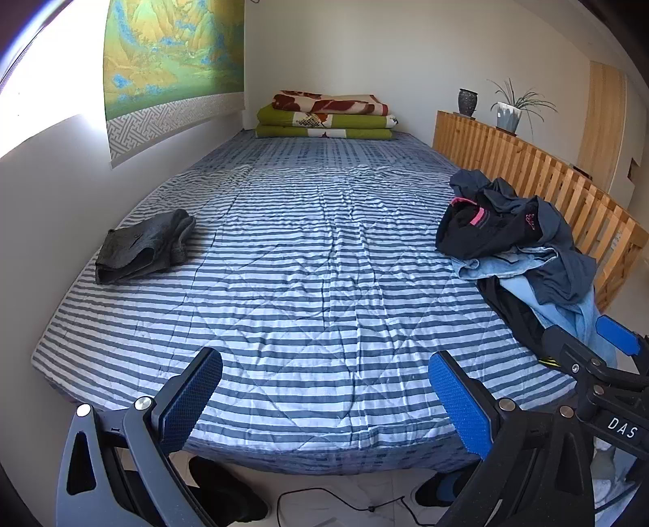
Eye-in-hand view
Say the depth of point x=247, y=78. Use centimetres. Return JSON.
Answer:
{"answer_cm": 144.1}
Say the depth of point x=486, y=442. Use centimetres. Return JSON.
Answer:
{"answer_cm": 5.5}
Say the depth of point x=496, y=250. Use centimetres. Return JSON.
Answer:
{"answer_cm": 42.9}
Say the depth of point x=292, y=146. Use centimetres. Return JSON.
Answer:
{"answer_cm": 123.5}
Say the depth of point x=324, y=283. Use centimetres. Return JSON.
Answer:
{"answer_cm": 46.0}
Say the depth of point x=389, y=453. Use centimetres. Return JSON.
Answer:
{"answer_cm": 26.4}
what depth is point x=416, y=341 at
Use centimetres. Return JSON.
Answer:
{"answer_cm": 36.6}
